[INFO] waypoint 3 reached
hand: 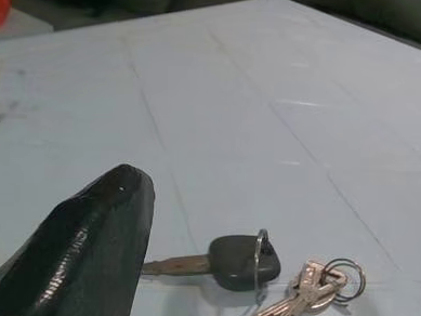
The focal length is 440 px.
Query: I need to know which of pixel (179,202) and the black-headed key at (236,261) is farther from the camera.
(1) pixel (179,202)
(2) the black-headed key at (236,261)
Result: 1
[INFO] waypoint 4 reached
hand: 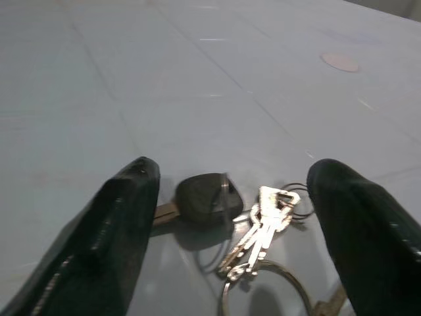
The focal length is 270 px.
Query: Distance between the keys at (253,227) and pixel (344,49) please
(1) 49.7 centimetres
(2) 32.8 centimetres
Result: 2
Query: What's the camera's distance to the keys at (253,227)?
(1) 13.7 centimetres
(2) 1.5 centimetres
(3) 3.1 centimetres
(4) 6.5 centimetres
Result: 1
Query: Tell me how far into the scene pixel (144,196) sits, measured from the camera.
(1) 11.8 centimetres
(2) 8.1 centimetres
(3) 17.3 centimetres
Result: 2
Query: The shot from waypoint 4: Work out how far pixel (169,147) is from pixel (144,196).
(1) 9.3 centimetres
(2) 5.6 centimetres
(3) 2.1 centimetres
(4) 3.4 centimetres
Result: 1
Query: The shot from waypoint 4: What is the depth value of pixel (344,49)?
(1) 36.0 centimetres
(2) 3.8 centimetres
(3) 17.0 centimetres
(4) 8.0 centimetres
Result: 1
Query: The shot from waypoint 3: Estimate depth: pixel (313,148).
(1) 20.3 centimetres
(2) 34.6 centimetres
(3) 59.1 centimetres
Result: 2
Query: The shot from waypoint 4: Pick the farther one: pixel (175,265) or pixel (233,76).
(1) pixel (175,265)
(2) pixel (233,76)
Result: 2
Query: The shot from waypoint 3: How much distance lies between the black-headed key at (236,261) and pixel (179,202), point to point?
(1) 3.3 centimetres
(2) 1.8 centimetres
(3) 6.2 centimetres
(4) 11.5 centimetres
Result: 3
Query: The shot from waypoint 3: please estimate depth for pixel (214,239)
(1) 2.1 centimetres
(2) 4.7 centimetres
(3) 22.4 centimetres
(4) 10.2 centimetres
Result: 3
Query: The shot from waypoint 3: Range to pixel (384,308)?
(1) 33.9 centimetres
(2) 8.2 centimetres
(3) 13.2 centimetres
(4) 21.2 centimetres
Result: 4
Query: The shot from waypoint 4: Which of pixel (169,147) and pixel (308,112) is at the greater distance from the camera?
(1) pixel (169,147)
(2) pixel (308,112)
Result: 2
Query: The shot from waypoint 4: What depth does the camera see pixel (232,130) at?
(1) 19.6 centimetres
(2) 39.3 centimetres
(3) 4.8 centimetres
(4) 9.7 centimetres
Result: 1
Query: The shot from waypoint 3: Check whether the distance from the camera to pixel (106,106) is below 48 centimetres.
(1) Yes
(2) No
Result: 1
